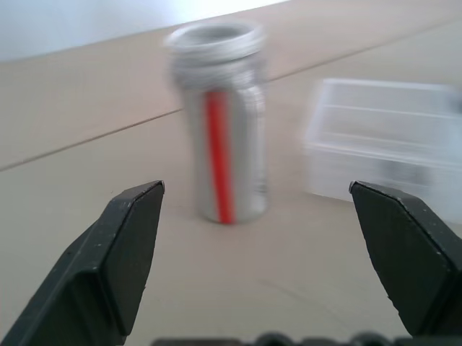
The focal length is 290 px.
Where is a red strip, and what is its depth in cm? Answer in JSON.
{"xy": [215, 99], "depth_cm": 13.6}
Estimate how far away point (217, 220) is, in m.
0.183
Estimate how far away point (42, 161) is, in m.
0.243
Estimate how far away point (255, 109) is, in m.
0.144
